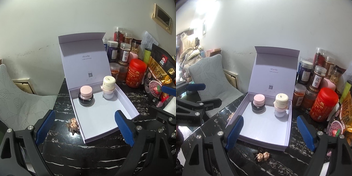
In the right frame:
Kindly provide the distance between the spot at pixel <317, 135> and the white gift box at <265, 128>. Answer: roughly 279 mm
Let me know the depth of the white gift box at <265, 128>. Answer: roughly 310 mm
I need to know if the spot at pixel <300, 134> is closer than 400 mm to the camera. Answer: yes
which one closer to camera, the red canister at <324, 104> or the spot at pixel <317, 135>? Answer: the spot at pixel <317, 135>
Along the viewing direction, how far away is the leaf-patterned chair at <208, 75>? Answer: roughly 755 mm
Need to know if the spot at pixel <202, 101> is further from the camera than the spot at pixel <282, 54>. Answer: no
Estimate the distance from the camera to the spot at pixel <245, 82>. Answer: roughly 905 mm
